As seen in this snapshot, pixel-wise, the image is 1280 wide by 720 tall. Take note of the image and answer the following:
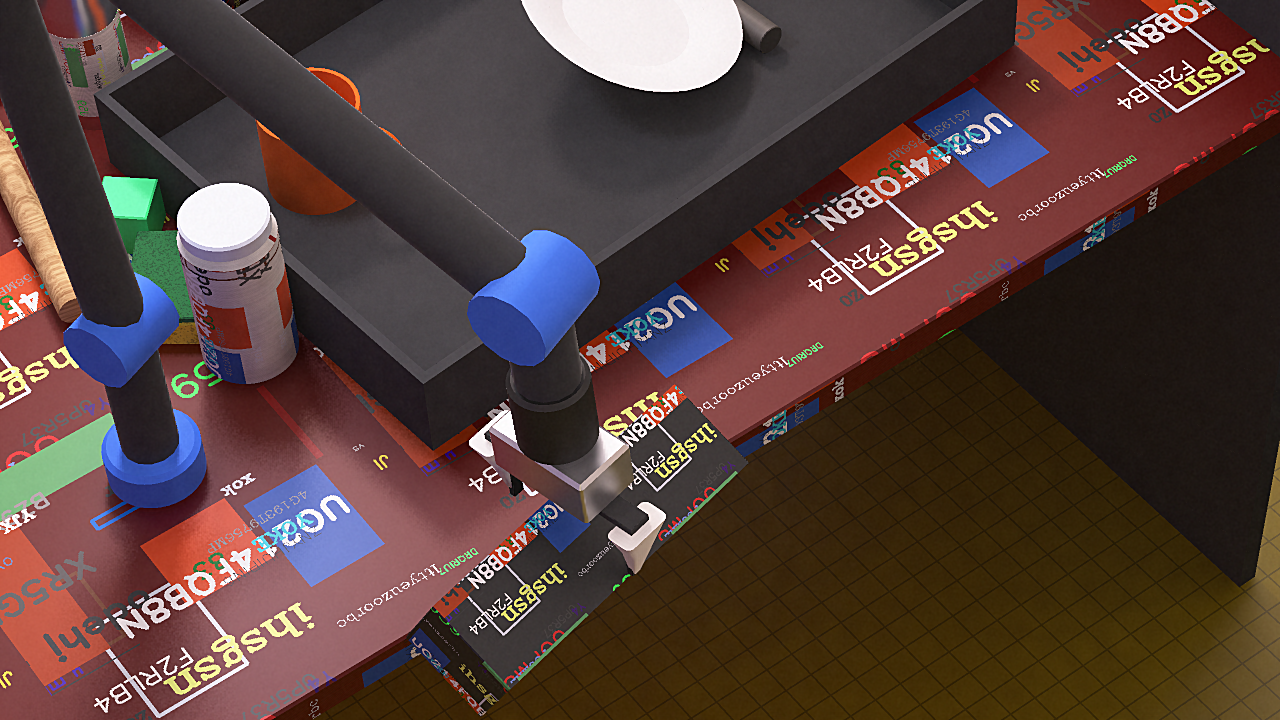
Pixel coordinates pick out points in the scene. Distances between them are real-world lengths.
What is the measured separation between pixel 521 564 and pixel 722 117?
2.016ft

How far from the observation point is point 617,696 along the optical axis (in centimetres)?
288.5

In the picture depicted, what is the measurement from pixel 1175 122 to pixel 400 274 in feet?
2.010

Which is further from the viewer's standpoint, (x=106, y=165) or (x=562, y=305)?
(x=106, y=165)

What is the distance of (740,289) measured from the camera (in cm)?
233.4

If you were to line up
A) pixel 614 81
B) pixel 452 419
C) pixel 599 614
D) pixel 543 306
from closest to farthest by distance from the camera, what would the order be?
pixel 543 306 → pixel 452 419 → pixel 614 81 → pixel 599 614

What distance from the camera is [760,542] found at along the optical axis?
299.3cm

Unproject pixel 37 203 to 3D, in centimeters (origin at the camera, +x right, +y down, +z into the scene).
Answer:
(-46.1, -12.0, 239.1)

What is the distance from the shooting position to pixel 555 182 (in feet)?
7.903

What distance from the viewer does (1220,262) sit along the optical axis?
2688mm

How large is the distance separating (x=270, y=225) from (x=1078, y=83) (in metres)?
0.669

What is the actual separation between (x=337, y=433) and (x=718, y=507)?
0.823 meters

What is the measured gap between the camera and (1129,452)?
298.6cm

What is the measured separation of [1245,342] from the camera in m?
2.717

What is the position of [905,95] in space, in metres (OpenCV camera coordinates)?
(0.205, -0.205, 2.418)

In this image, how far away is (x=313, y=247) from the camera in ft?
7.792

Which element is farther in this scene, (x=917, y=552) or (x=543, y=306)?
(x=917, y=552)
